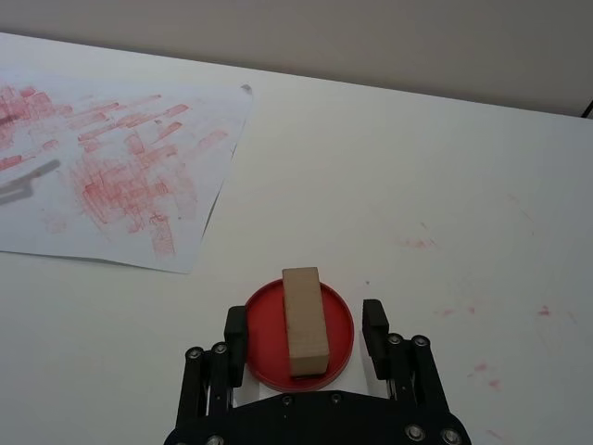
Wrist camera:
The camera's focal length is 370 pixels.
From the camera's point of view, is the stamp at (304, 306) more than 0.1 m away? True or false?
true
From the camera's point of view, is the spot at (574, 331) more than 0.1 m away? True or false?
true
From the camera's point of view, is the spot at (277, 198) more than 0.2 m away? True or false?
true
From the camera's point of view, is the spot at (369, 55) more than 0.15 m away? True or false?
true
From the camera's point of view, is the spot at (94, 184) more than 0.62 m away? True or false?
false
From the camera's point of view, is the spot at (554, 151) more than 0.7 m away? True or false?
false
